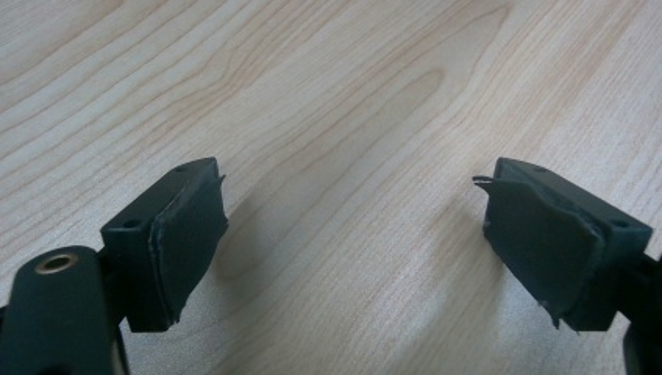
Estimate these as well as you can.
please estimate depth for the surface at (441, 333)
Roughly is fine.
Looks like 9 cm.
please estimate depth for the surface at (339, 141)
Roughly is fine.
Looks like 12 cm.
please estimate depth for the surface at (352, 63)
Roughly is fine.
Looks like 13 cm.
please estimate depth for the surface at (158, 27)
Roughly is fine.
Looks like 14 cm.
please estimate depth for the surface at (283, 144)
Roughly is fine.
Looks like 11 cm.
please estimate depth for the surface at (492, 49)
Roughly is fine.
Looks like 13 cm.
